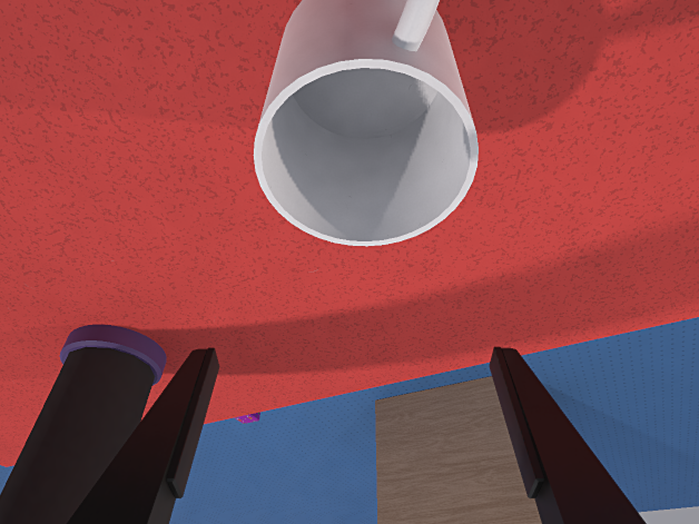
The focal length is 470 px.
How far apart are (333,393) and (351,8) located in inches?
15.92

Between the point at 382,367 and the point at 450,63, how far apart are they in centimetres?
33.8

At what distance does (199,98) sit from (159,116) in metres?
0.028

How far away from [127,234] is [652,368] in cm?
235.2

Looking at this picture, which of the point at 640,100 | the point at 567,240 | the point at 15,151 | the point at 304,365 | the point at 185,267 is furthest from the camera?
the point at 304,365

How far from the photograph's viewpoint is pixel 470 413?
2.090m

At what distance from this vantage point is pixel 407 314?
40.1 centimetres

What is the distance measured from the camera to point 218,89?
0.254 meters

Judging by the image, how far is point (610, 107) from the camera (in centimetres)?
25.8

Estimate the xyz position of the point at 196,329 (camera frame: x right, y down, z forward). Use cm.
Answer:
(-13.7, 6.1, 42.4)

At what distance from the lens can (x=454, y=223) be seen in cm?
32.3

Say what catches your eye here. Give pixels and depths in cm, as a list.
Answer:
- mug [365, 121]: 26.2 cm

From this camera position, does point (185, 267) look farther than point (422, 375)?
No

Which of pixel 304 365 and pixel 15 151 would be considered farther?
pixel 304 365

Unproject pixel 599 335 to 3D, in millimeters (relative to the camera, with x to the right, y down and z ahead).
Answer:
(221, 65, 419)

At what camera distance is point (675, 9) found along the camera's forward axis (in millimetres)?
221

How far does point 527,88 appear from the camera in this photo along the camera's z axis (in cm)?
25.1

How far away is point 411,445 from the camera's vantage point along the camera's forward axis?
83.49 inches
